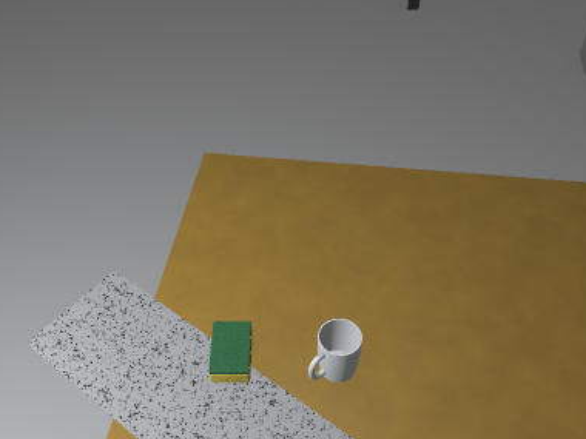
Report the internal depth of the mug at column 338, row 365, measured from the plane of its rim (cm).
8.5 cm
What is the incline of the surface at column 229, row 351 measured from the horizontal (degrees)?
0 degrees
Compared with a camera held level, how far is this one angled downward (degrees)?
47 degrees
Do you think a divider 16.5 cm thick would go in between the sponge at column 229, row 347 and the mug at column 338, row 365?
no
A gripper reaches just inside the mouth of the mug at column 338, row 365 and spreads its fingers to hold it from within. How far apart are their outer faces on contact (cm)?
6.6 cm
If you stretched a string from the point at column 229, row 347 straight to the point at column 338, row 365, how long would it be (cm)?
19.1 cm
